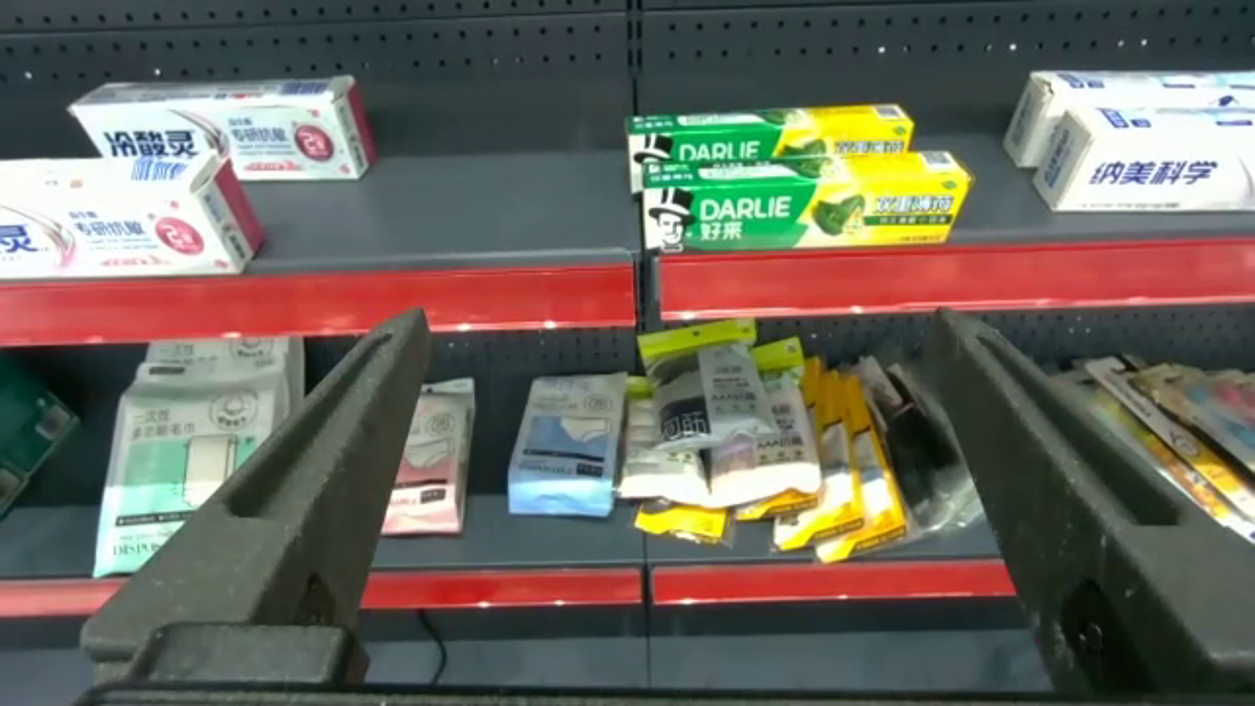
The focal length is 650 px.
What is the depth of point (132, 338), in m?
0.440
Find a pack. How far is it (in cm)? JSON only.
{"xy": [563, 461], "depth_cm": 75.4}
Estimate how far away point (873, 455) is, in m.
0.728
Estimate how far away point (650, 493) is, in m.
0.730
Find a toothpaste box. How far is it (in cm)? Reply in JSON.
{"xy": [289, 130], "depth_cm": 46.9}
